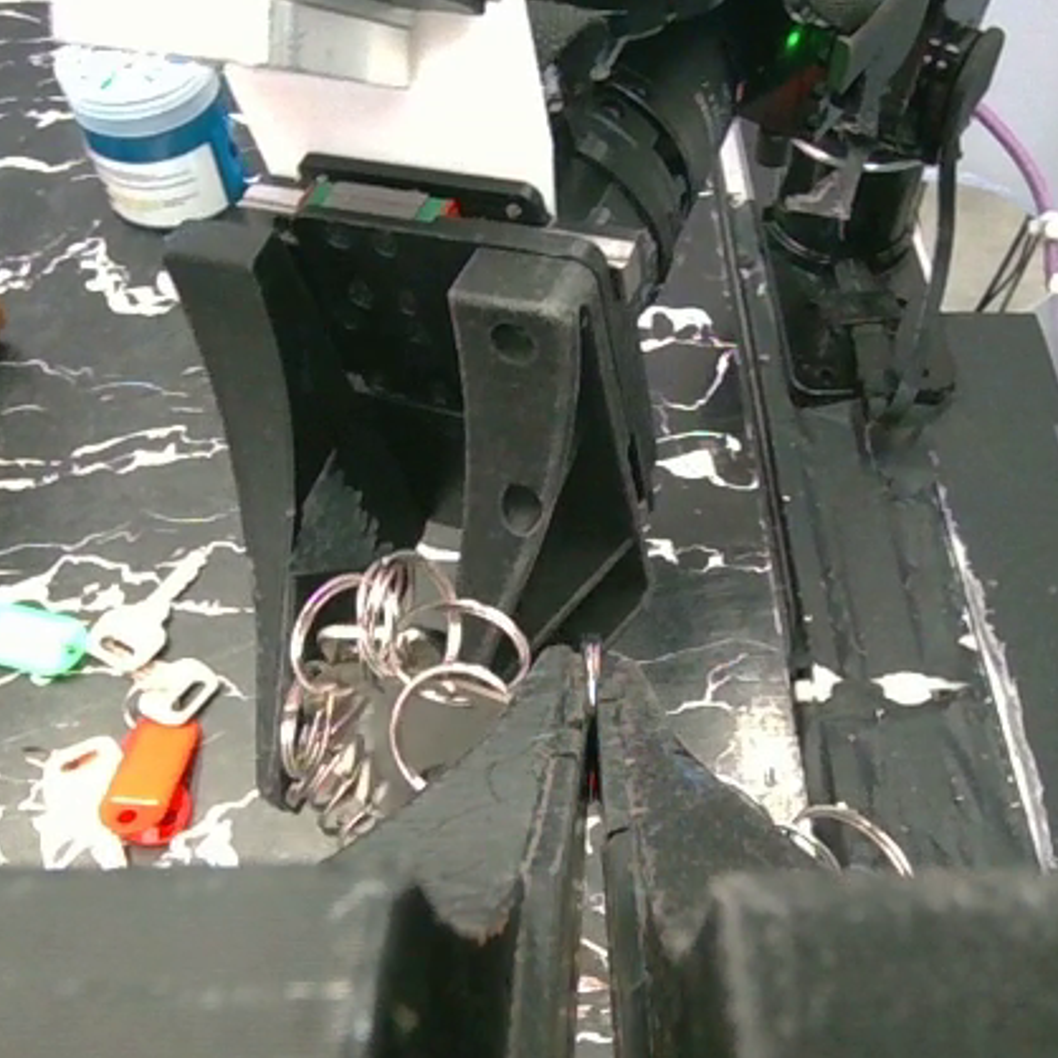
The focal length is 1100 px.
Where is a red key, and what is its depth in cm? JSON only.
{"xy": [148, 790], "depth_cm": 34.7}
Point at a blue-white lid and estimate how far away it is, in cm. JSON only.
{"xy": [140, 94], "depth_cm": 45.7}
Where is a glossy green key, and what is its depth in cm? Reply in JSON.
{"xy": [26, 639], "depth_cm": 38.3}
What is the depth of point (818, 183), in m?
0.460
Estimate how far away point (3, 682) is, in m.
0.378
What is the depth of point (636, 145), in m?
0.236
